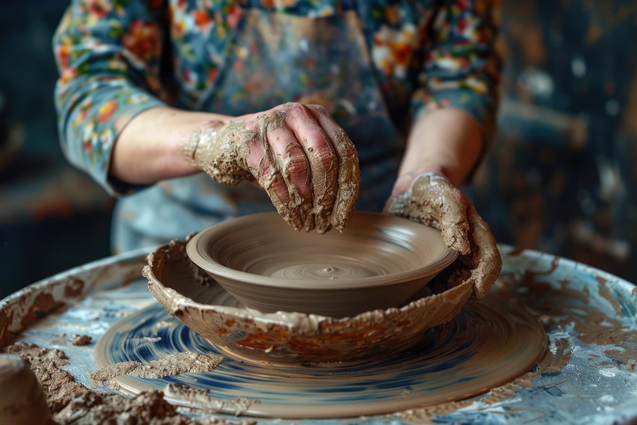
1. How do the blue apron at (283, 78) and the clay bowl at (293, 327) compare, which is closer to the camera?
The clay bowl
2. Is point (460, 205) farther from the camera than the pottery wheel at (341, 389)?
Yes
3. If you measured from the camera, would the bowl rim at (308, 284) or point (285, 2) be closer?
The bowl rim at (308, 284)
4. For this image, determine the depth of point (375, 186). In millimeters, please.
Approximately 1277 mm
